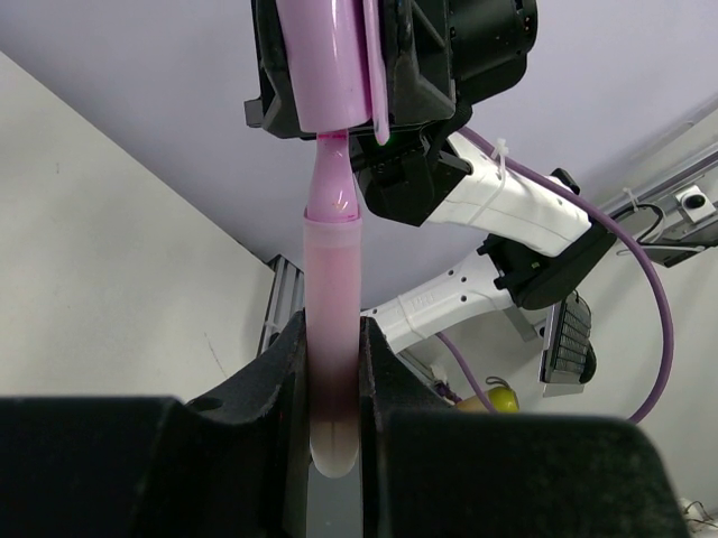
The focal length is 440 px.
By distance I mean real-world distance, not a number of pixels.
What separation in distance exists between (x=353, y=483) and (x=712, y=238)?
23.85 inches

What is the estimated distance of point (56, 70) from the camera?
60.6 cm

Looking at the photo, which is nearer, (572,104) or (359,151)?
(359,151)

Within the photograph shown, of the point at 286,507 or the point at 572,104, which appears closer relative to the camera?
the point at 286,507

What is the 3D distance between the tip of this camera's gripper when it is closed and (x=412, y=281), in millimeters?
731

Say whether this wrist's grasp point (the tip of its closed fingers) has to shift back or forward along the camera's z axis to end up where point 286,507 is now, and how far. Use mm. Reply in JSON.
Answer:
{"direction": "back", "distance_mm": 65}

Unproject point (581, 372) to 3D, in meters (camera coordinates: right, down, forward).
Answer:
(0.476, 0.214, 0.924)

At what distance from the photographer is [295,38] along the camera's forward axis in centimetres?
8.5

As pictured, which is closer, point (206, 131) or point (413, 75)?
point (413, 75)

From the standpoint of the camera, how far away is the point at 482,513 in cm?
3.0

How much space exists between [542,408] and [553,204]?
3.452ft

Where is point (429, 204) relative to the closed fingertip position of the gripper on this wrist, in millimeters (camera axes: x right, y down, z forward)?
(54, -63, 146)

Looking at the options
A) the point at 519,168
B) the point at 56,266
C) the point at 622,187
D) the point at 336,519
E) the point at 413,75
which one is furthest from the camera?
the point at 622,187

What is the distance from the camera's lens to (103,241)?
1.710 ft

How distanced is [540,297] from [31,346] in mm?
495

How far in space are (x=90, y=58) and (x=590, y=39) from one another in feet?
2.33

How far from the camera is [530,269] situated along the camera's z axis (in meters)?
0.45

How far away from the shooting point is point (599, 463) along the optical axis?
0.03m

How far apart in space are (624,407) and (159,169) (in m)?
1.37

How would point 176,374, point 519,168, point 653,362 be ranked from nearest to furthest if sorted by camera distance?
point 519,168 → point 176,374 → point 653,362

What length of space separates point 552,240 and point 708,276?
0.85m

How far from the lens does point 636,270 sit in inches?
38.43

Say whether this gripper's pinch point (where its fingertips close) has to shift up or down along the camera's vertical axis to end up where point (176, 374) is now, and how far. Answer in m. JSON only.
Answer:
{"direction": "down", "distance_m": 0.100}

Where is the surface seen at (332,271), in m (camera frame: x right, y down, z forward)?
(-0.006, 0.000, 0.105)

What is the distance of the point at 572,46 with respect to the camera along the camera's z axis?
0.64m

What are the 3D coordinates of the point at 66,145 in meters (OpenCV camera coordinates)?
(-0.373, -0.163, 0.557)

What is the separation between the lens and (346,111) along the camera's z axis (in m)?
0.09
